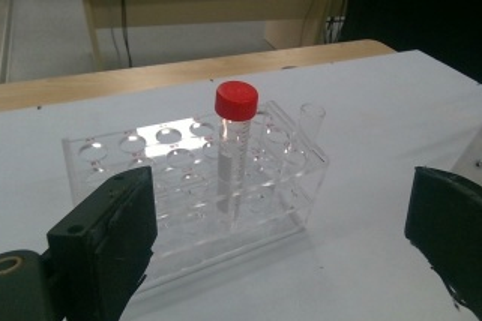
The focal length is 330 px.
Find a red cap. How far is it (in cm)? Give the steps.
Pixel: (237, 95)
Endpoints: (216, 101), (257, 101)
Span in pixels = 257 - 216 = 41 px
Real span ≈ 2.0 cm
Distance from the camera = focal length * real span / span in pixels = 330 * 2.0 / 41 = 16.1 cm
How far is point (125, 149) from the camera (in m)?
0.207
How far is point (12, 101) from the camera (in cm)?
38.0
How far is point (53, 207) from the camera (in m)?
0.254
